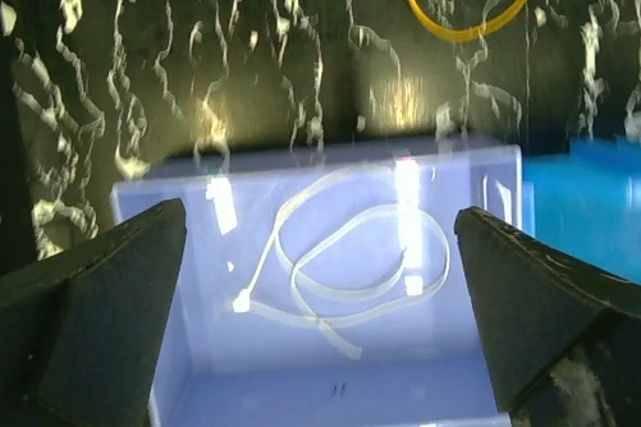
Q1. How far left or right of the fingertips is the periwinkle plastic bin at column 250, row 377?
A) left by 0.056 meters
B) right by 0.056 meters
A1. A

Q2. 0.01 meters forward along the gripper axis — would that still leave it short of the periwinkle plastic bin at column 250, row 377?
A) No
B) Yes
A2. B

